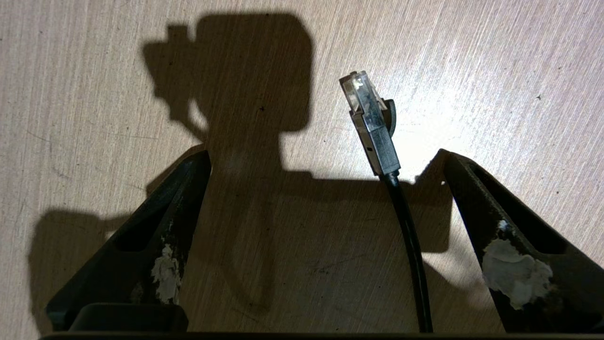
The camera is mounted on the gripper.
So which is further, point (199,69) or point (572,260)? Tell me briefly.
That would be point (199,69).
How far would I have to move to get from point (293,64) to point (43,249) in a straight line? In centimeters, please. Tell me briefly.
That's roughly 15.7 centimeters.
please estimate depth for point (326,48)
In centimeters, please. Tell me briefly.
Roughly 12.1 centimeters from the viewpoint.
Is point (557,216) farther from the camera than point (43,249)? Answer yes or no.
no
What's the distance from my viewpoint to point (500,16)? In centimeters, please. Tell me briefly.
Its depth is about 11.3 centimeters.
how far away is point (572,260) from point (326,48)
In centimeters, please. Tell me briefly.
Approximately 10.2 centimeters.
